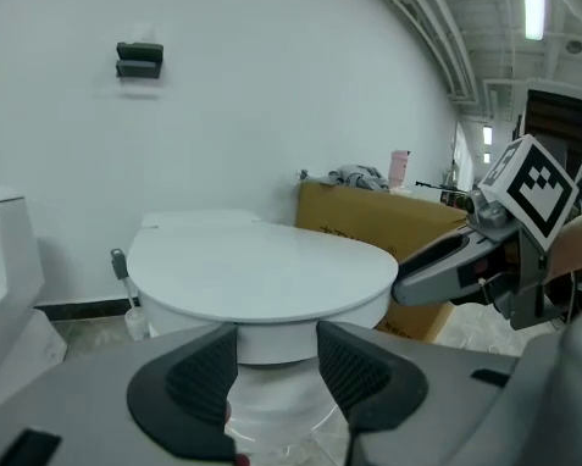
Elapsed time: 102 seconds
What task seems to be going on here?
Grippers seem to be being used to handle the lid or seat of a white toilet.
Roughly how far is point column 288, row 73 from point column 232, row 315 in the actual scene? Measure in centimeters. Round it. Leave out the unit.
107
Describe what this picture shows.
A gripper with black fingers faces a white toilet with its lid down, with a second gripper carrying a black-and-white marker on the right, and a cardboard box and a toilet brush near a pale wall.
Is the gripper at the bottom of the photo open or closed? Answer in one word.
Open
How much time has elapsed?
102 seconds
